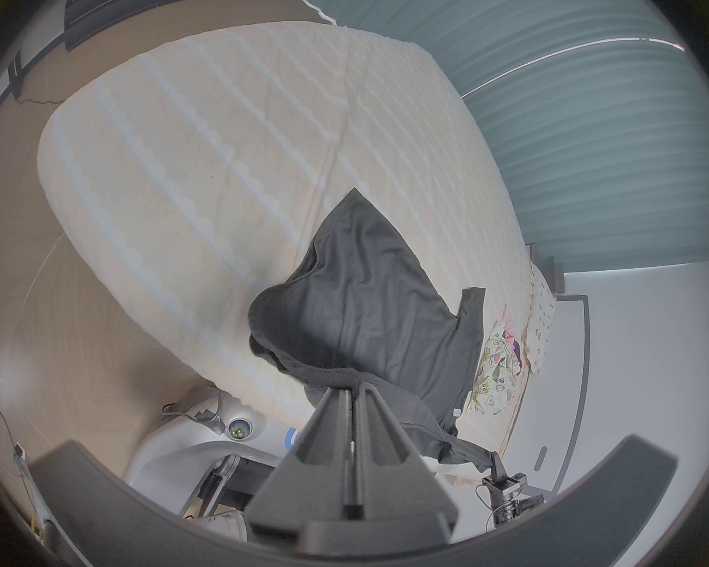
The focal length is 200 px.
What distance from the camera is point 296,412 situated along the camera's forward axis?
0.233 metres

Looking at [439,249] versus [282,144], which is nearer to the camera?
[282,144]

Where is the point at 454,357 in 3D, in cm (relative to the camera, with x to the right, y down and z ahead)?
(24.4, 18.0, 44.7)

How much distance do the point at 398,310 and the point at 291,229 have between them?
0.212m

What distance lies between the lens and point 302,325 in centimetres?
23.8

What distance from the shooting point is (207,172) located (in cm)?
17.8

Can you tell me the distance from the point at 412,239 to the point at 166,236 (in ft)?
1.227

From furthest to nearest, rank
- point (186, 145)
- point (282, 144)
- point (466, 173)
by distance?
point (466, 173)
point (282, 144)
point (186, 145)

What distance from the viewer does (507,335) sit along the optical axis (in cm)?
67.2

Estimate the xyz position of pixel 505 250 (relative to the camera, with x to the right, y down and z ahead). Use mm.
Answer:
(694, -149, 793)

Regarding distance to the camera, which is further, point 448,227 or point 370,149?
point 448,227

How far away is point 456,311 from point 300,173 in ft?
1.461

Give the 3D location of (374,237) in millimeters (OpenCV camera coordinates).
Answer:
(30, -70, 303)

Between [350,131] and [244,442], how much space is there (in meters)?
0.633

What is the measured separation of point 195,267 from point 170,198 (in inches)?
3.19

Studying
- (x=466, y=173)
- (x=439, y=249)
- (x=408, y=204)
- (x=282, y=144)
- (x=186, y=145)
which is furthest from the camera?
(x=466, y=173)

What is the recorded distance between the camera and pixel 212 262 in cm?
18.4

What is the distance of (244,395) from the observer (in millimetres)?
209

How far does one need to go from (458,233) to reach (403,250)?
257 millimetres

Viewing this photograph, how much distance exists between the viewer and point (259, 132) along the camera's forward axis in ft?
0.699

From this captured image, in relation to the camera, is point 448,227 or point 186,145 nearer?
point 186,145

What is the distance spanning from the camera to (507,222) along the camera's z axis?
34.05 inches

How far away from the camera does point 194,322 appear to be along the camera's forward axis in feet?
0.565
